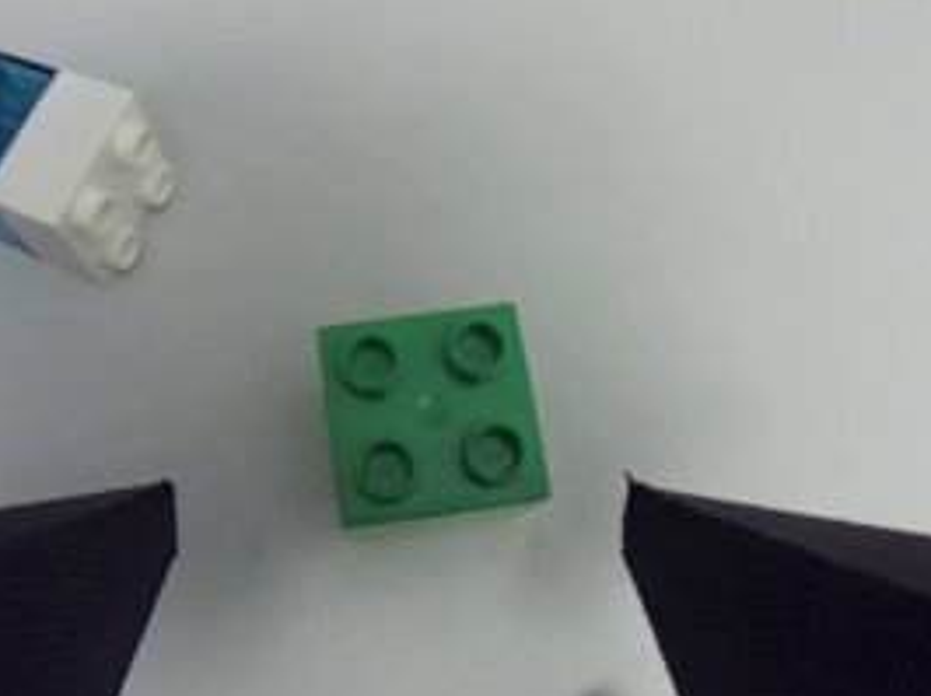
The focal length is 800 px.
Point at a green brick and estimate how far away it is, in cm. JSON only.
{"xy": [428, 389], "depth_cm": 11.9}
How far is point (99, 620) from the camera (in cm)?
8.9
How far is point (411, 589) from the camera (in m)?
0.14
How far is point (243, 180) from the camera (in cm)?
17.4
